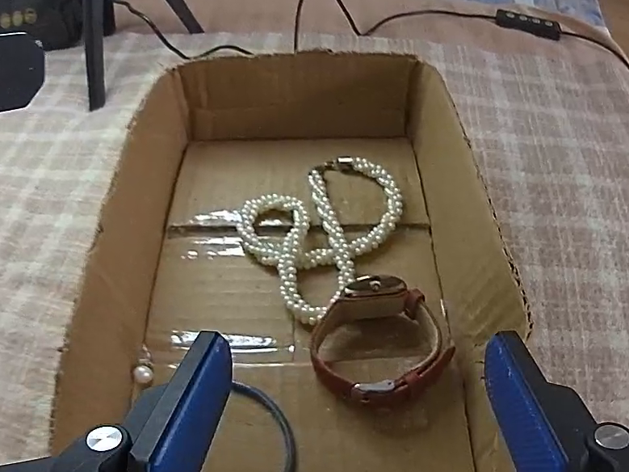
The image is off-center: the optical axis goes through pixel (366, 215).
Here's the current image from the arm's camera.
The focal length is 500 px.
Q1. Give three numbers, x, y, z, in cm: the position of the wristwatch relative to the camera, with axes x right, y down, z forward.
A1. (0.8, 3.9, 22.5)

